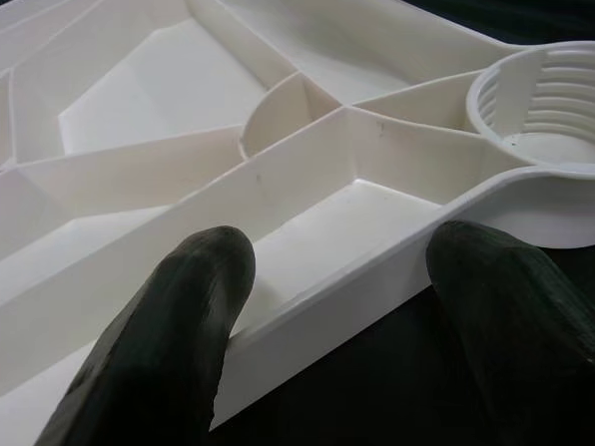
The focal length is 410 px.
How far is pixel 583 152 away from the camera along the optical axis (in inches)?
4.86

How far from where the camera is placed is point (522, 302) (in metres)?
0.063

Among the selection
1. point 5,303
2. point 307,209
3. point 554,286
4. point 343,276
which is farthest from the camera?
point 307,209

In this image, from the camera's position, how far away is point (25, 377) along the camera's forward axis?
0.129 m

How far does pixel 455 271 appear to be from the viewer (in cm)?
8.4

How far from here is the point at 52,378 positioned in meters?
0.128

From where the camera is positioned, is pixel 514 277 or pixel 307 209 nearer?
pixel 514 277

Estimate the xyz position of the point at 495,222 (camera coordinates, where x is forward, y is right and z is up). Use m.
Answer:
(0.097, 0.048, 0.000)

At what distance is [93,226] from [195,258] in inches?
4.60

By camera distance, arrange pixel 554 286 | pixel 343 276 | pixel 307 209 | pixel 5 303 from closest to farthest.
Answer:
pixel 554 286 → pixel 343 276 → pixel 5 303 → pixel 307 209

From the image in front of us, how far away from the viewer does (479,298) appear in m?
0.074

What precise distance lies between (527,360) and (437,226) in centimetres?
3.7

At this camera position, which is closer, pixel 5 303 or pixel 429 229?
pixel 429 229

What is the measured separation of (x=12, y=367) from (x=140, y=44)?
211mm

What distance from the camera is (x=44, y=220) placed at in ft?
0.557

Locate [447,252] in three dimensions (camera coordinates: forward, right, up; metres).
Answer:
(0.087, 0.032, -0.007)

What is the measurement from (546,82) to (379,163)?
57mm

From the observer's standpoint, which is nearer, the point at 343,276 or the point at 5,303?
the point at 343,276

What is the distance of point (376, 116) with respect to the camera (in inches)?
5.90

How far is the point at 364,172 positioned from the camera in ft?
0.490

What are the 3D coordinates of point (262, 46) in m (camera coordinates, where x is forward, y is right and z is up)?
(0.185, -0.016, 0.080)

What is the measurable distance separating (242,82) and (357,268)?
5.77 inches
